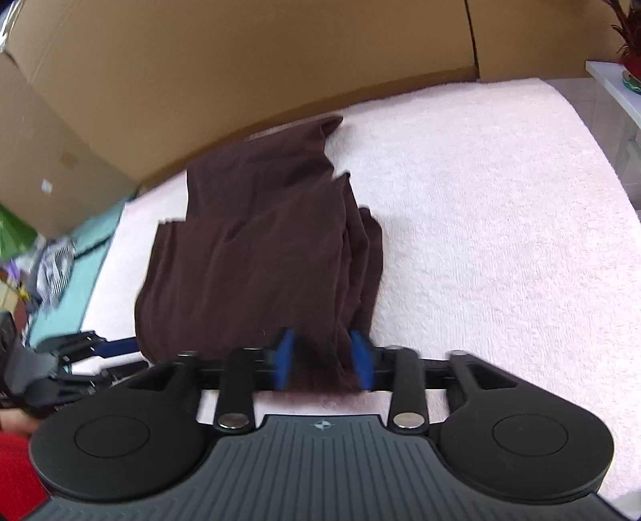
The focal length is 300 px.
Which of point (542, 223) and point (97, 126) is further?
point (97, 126)

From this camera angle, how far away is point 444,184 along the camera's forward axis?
24.2 centimetres

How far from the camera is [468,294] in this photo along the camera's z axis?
18.6 cm

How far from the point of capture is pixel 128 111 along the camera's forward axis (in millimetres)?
347

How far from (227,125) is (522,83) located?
0.42 m

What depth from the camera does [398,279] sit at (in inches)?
8.56

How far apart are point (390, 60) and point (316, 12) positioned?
0.11 meters

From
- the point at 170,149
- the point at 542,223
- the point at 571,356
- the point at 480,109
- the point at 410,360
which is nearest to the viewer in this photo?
the point at 410,360

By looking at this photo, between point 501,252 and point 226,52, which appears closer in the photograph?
point 501,252

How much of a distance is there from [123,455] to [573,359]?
21.3 centimetres

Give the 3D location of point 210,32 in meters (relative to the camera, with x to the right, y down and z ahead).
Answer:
(-0.139, -0.285, 0.255)

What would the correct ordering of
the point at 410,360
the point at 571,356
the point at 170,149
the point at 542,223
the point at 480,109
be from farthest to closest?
the point at 170,149 > the point at 480,109 > the point at 542,223 > the point at 571,356 > the point at 410,360

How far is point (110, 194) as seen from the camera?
54.6cm

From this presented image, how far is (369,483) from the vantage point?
0.131 ft

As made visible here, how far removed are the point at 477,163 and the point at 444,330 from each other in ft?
0.53

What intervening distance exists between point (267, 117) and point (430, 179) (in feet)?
0.85

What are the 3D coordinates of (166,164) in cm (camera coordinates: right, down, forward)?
(-28.8, -19.0, 46.4)

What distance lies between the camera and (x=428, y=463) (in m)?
0.04

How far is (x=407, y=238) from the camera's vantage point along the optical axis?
23.2 centimetres

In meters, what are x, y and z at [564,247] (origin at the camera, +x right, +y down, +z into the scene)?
(0.173, -0.016, 0.165)

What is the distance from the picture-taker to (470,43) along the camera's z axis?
250mm

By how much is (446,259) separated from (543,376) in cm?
11.0

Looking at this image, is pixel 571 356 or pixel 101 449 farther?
pixel 571 356
